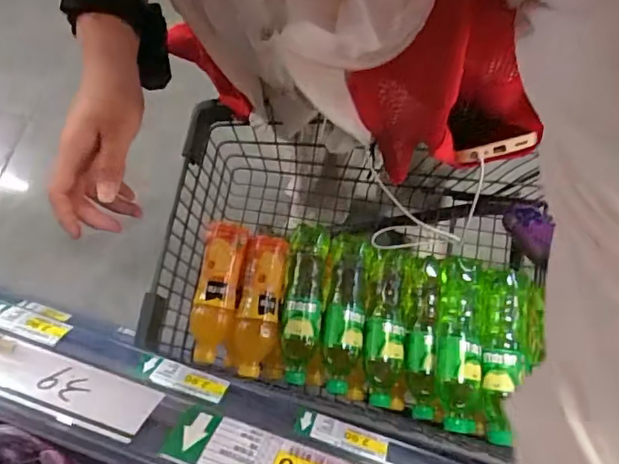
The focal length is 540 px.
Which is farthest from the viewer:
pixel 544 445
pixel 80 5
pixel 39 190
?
pixel 39 190

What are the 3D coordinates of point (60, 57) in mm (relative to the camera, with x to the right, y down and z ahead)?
(-736, -516, 1607)

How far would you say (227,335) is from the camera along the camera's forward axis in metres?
0.79

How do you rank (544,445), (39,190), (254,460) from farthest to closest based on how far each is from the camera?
(39,190)
(254,460)
(544,445)

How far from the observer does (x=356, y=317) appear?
802 millimetres

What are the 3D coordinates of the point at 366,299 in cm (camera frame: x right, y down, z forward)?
(8.5, 10.1, 81.5)

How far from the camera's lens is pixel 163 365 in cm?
57.1

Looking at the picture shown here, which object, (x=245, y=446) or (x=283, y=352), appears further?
(x=283, y=352)

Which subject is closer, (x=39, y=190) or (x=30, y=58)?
(x=39, y=190)

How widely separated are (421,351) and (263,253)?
271 mm

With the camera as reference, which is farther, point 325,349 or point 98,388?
point 325,349

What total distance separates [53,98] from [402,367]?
1315 millimetres

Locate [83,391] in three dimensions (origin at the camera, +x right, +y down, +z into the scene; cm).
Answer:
(-11.3, 8.0, 27.3)

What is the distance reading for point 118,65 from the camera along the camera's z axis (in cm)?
40.9

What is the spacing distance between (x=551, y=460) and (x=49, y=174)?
1.58 meters

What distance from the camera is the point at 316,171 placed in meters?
0.94

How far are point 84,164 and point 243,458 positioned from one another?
0.26 m

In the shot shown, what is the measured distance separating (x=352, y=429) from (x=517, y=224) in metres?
0.51

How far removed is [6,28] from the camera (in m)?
1.67

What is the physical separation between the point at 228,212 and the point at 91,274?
0.65m

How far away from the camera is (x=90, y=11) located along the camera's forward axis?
1.323ft

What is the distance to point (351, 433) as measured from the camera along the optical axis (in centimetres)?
54.8

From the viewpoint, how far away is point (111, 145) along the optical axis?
402 mm
